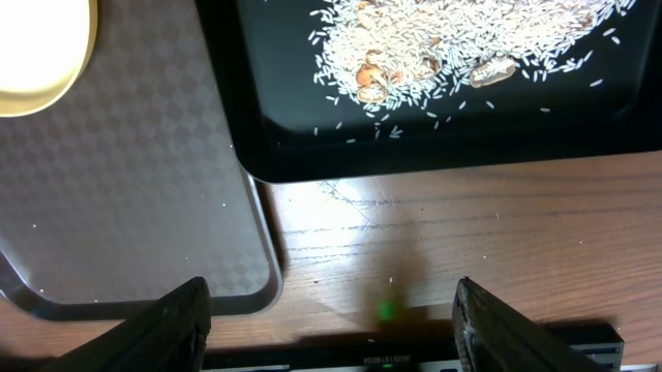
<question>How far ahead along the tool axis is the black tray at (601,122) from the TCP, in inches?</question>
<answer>5.9 in</answer>
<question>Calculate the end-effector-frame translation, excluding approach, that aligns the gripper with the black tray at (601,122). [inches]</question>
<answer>right by 7.2 in; up by 0.7 in</answer>
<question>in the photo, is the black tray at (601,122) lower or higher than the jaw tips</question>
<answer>higher</answer>
